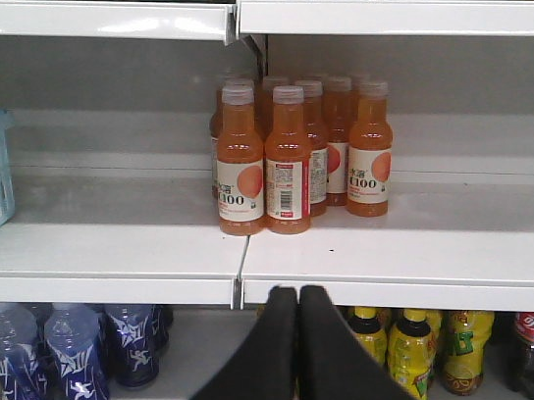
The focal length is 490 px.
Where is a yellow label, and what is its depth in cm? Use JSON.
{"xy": [409, 355], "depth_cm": 67.4}
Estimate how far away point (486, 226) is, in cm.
70.2
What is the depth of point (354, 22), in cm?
45.3
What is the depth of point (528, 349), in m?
0.758
